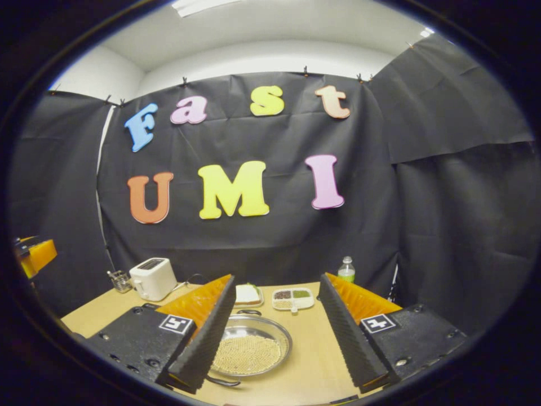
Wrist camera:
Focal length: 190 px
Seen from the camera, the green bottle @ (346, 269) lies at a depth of 52.8 centimetres.
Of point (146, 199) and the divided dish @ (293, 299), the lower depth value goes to the divided dish @ (293, 299).
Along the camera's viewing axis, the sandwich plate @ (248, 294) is 63.2 centimetres out.
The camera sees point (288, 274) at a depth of 86.0 centimetres.
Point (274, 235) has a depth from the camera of 87.1 centimetres.
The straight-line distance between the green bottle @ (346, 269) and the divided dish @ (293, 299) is 24.4 centimetres.
